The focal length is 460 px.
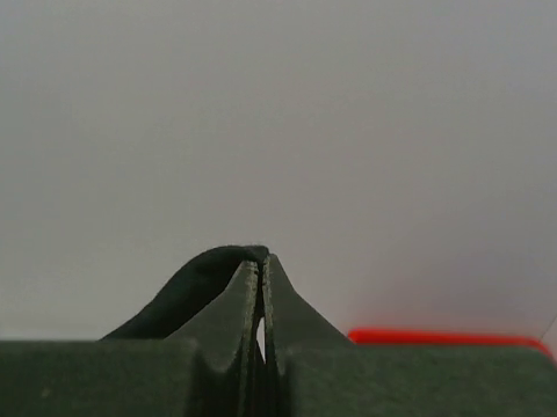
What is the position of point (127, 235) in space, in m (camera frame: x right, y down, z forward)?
(-0.197, 0.036, 0.588)

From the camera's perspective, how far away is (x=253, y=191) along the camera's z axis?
0.546 m

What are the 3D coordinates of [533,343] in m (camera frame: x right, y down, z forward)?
(0.383, 0.203, 0.692)

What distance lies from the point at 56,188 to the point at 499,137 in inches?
20.38

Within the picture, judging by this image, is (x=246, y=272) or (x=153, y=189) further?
(x=153, y=189)

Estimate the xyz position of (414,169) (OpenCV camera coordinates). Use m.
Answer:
(0.155, -0.044, 0.525)

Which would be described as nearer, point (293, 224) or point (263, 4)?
point (263, 4)

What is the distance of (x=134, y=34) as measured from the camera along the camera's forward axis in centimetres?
44.4

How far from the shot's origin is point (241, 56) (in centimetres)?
45.5

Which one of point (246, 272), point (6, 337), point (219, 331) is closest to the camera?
point (219, 331)

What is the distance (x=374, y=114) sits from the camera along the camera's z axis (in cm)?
48.6

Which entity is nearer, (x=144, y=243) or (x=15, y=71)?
(x=15, y=71)

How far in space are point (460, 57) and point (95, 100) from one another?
0.378 m

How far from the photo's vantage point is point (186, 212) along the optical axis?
56.5 cm

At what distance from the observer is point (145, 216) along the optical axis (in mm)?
569

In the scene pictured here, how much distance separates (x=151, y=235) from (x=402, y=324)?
1.256ft

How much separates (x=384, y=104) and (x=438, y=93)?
54 millimetres

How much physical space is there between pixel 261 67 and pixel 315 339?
1.363 feet

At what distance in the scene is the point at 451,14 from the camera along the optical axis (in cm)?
42.7

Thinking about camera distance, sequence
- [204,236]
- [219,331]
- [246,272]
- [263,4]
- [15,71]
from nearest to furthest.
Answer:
[219,331]
[246,272]
[263,4]
[15,71]
[204,236]

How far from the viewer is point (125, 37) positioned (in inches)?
17.59

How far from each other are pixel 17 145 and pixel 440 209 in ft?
1.655

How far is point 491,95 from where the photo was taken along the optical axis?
1.545 feet
